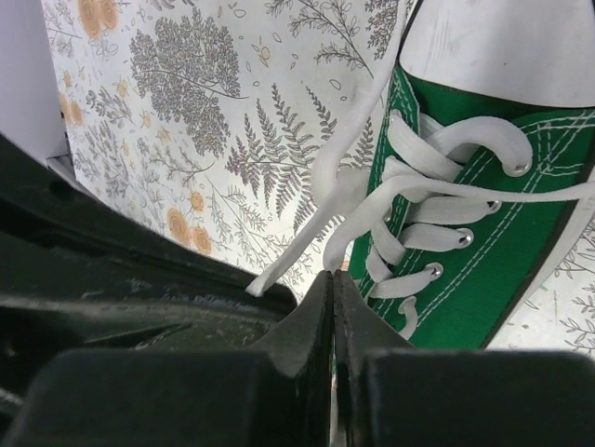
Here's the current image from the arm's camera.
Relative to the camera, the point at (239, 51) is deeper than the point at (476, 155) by 13.6 cm.
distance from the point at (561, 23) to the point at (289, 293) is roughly 11.9 cm
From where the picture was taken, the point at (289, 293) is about 13.8 cm away.
